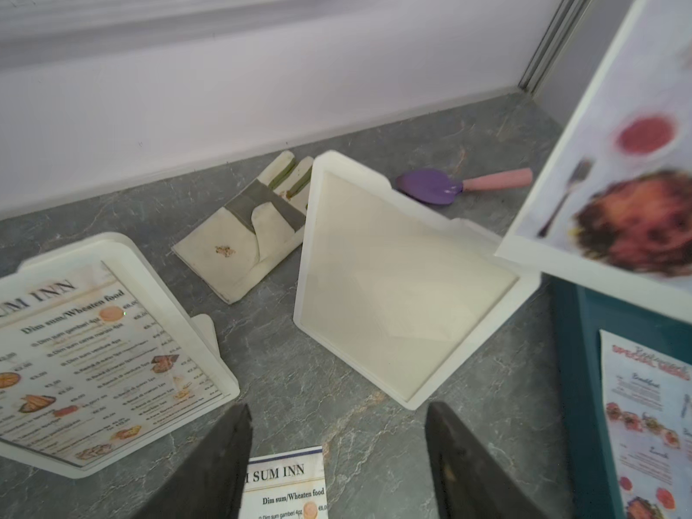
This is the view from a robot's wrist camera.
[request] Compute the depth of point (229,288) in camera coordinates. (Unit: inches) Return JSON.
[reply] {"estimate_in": 15.1}
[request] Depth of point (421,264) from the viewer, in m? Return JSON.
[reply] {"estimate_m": 0.217}
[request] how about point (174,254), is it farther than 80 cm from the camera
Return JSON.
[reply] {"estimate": false}
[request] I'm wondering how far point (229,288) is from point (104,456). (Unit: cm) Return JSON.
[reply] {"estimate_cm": 19.8}
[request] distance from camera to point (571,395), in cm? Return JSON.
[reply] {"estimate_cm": 32.4}
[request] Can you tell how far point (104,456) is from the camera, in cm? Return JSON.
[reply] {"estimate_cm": 27.6}
